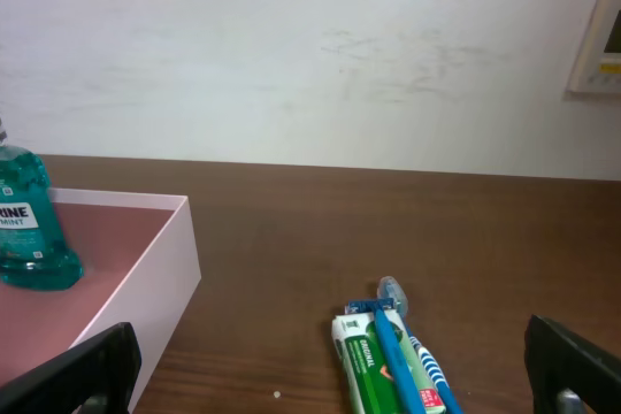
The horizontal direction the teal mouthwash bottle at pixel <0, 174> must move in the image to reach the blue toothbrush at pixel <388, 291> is right.
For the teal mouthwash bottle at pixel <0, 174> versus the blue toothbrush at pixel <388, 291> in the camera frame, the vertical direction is up.
